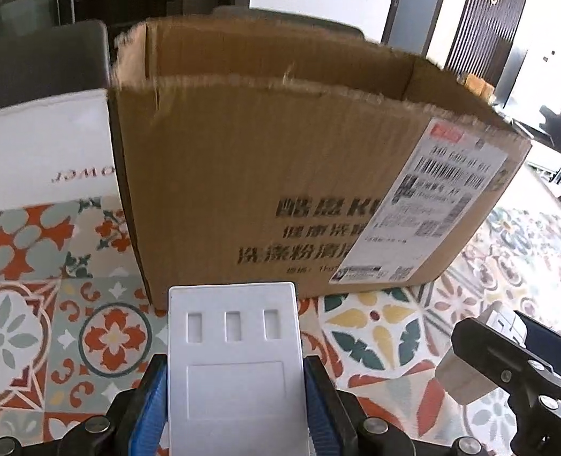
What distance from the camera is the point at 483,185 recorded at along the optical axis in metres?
0.178

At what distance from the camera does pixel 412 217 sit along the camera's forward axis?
18.5 centimetres

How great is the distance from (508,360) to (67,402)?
8.96 inches

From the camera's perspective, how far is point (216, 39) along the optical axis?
215mm

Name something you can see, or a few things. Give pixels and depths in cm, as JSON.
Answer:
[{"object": "dark chair", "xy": [25, 67], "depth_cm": 42.1}, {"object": "flat white USB hub", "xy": [234, 399], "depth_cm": 9.8}, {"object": "open cardboard box", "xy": [293, 158], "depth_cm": 13.6}]

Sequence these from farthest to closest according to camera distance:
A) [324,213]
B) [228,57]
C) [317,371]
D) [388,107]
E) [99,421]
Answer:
[228,57]
[324,213]
[388,107]
[317,371]
[99,421]

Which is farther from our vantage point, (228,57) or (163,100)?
(228,57)

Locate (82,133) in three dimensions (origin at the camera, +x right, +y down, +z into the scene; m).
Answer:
(-0.241, -0.130, 0.350)

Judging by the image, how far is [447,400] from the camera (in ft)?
0.635

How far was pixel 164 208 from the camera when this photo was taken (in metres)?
0.139

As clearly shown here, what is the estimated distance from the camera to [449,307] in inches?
10.04

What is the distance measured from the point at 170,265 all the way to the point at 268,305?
0.074 meters

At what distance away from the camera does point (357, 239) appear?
0.188 m

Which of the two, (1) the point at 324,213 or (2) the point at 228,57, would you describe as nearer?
(1) the point at 324,213

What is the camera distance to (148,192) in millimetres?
131

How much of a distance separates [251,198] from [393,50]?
21.4 centimetres

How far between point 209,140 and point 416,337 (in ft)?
0.669

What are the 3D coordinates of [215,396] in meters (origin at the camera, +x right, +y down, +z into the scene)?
(-0.021, 0.056, 0.098)
